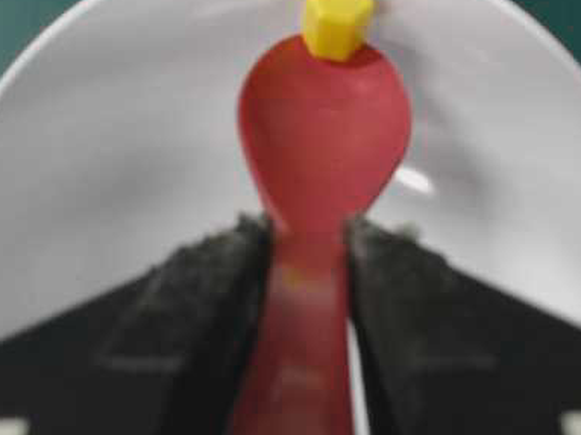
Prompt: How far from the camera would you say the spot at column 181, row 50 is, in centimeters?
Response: Looking through the camera, the spot at column 181, row 50 is about 23.6cm away.

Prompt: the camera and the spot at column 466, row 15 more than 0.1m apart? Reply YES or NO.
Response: YES

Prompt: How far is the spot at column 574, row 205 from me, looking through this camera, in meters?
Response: In camera coordinates, the spot at column 574, row 205 has a depth of 0.225m.

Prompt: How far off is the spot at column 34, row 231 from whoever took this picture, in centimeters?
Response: The z-distance from the camera to the spot at column 34, row 231 is 22.8cm.

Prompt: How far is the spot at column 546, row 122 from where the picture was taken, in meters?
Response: The spot at column 546, row 122 has a depth from the camera of 0.225m.

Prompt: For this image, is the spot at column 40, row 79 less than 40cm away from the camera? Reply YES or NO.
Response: YES

